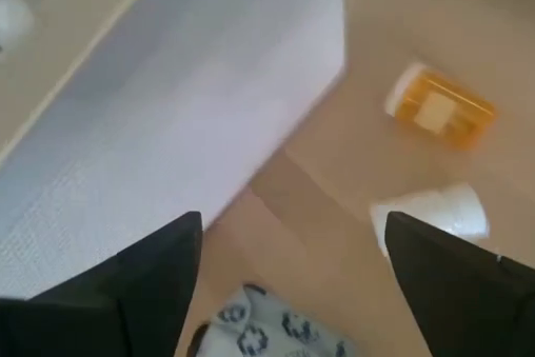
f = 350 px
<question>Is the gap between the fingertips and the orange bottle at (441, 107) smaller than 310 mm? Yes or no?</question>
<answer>yes</answer>
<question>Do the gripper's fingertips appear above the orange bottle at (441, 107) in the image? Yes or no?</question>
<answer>no</answer>
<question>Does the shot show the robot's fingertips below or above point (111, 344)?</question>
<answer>above</answer>
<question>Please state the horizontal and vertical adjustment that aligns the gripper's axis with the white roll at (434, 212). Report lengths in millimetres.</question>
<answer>right: 107 mm; down: 55 mm</answer>
